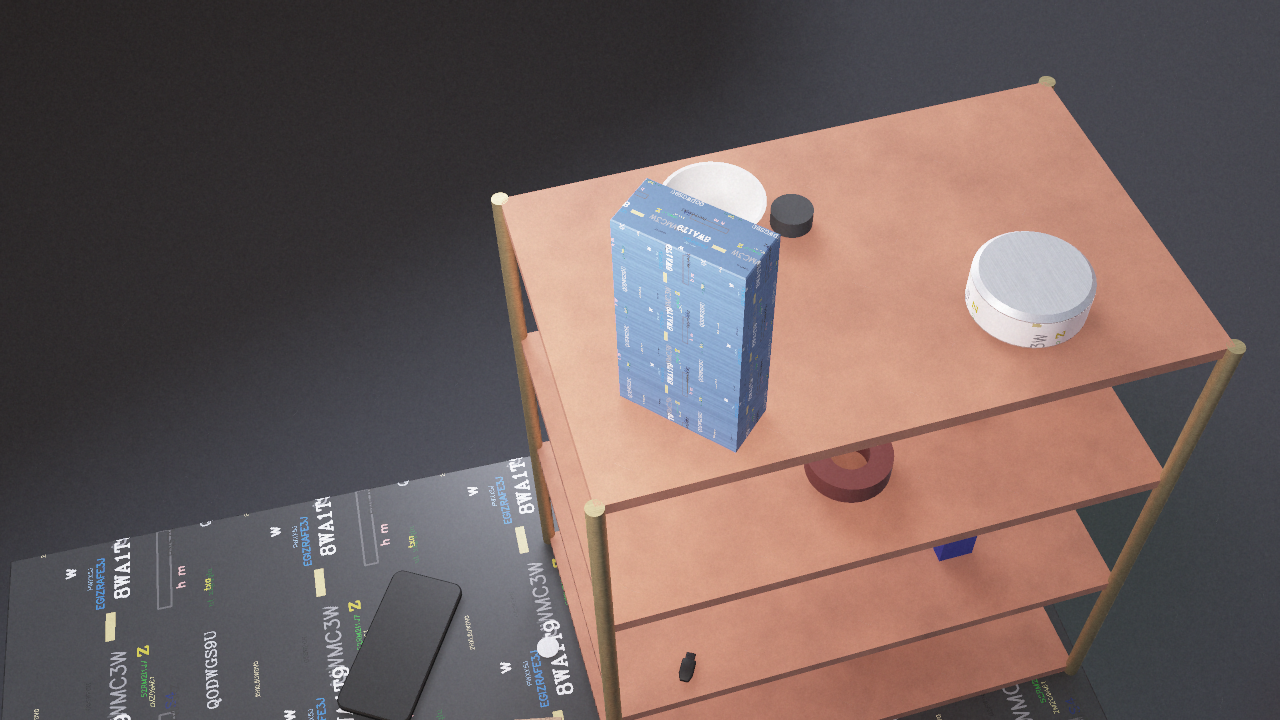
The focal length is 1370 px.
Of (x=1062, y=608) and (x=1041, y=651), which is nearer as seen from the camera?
(x=1041, y=651)

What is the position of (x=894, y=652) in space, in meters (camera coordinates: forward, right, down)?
(1.343, 0.250, 0.287)

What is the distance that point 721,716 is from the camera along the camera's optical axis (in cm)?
130.6

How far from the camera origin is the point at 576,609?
1.380 metres

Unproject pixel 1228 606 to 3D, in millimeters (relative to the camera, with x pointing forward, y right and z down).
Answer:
(2274, 980, 410)

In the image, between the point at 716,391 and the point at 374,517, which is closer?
the point at 716,391

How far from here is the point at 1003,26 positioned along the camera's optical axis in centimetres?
321.3

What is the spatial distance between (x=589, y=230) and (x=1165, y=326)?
417 millimetres

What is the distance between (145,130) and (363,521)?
6.292 ft

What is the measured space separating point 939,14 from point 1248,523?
1.451 m

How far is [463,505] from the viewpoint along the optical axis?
4.829 feet

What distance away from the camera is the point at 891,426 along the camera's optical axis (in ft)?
2.971

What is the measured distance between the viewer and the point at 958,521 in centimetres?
105.1

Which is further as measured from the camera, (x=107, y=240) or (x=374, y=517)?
(x=107, y=240)

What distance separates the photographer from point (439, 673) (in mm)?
1352

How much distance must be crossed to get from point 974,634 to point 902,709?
112 mm

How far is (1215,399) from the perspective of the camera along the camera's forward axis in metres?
0.978
